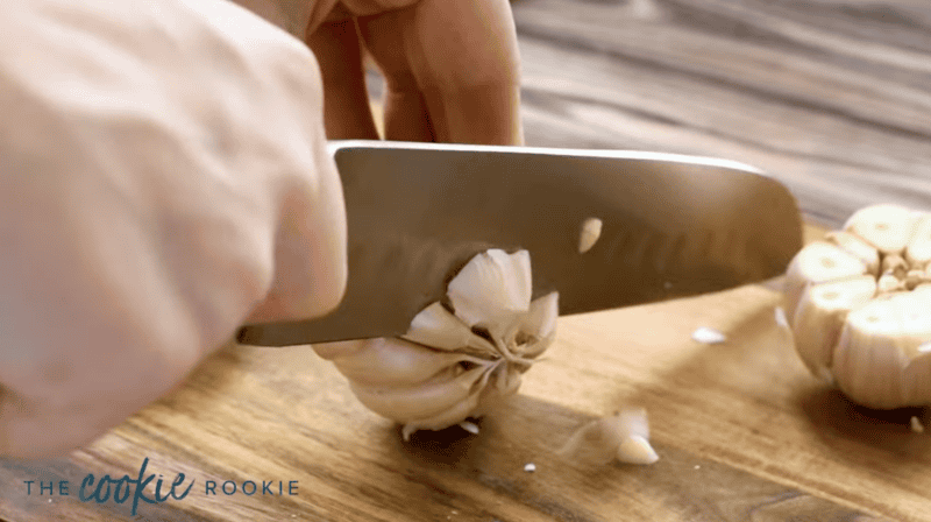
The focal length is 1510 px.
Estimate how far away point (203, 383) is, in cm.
41.4
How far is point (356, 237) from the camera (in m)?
0.349
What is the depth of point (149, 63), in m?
0.257
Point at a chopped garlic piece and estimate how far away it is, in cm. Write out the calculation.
Location: (612, 441)
Edges: (560, 449), (648, 435)
Size in the image = √((648 - 560)² + (449 - 435)²) = 89 px
Physical size ≈ 2.4 cm
Distance from the camera = focal length · physical size / size in the image = 1510 · 2.4 / 89 = 40.7 cm
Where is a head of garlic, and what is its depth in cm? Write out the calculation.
Location: (454, 347)
Edges: (363, 403), (556, 294)
Size in the image = √((556 - 363)² + (403 - 294)²) = 222 px
Physical size ≈ 5.6 cm
Distance from the camera = focal length · physical size / size in the image = 1510 · 5.6 / 222 = 38.1 cm
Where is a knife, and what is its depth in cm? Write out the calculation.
Location: (545, 220)
Edges: (242, 327), (796, 211)
Size in the image = √((796 - 242)² + (327 - 211)²) = 566 px
Physical size ≈ 14.2 cm
Distance from the camera = focal length · physical size / size in the image = 1510 · 14.2 / 566 = 37.9 cm
